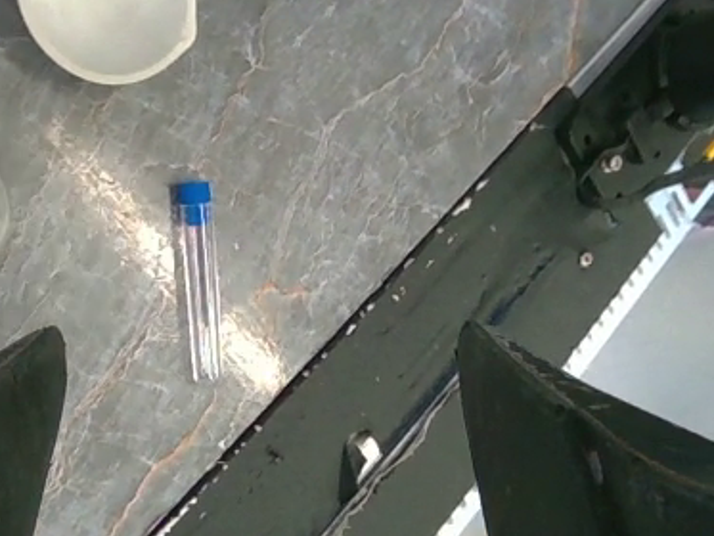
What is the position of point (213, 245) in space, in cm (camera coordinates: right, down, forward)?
(-6.0, -0.9, 30.8)

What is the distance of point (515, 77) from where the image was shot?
0.40 metres

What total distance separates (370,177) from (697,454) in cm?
27.0

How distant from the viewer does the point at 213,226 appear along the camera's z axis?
0.31m

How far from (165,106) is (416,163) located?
12.8 cm

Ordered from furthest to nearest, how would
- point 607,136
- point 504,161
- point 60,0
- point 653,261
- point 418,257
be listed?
1. point 653,261
2. point 607,136
3. point 504,161
4. point 418,257
5. point 60,0

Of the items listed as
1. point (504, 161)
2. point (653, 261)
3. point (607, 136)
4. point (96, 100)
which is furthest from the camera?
point (653, 261)

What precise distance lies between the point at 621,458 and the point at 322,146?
26.3 cm

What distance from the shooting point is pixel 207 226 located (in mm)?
302

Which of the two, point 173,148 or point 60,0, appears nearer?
point 60,0

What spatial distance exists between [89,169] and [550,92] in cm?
25.1

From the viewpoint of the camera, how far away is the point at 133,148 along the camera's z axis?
287mm

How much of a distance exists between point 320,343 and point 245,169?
0.09 m

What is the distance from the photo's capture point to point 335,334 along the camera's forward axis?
348 millimetres

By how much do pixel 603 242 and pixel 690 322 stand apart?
0.10 m

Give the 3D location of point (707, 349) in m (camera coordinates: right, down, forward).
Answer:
(0.218, 0.051, 0.499)

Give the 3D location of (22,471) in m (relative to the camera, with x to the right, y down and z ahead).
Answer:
(-0.055, 0.033, 0.117)

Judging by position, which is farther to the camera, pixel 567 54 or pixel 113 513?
pixel 567 54

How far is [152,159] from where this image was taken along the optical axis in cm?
29.2

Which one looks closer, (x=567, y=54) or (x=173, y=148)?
(x=173, y=148)

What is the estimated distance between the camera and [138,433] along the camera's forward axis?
11.65 inches

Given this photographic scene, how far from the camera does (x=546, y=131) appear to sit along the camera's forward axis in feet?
1.35

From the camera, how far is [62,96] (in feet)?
0.89
